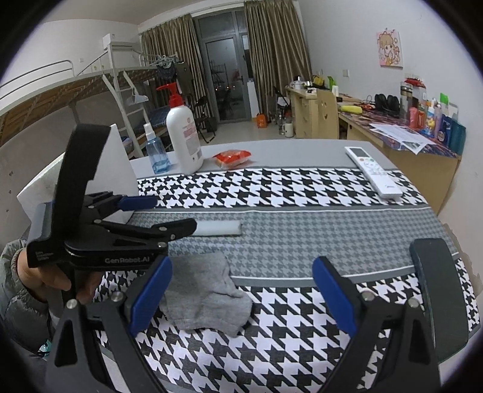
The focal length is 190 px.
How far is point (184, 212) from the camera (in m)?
0.287
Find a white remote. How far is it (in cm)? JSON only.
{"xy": [388, 190], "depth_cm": 22.6}
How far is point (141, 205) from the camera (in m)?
0.217
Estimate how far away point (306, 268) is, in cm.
18.0
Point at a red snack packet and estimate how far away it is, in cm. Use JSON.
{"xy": [227, 160], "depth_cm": 36.3}
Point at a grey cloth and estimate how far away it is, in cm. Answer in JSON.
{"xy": [202, 296], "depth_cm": 15.7}
